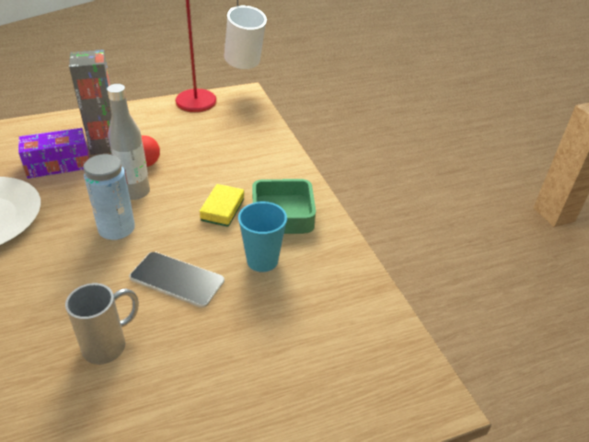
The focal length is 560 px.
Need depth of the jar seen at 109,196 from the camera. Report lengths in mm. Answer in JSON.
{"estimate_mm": 959}

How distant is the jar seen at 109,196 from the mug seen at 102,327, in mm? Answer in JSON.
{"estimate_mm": 265}

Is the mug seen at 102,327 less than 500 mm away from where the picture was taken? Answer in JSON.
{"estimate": false}

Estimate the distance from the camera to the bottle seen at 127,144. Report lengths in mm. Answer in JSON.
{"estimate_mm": 1036}

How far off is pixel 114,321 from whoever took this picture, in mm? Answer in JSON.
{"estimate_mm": 800}

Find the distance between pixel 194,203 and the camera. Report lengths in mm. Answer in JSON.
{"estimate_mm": 1118}

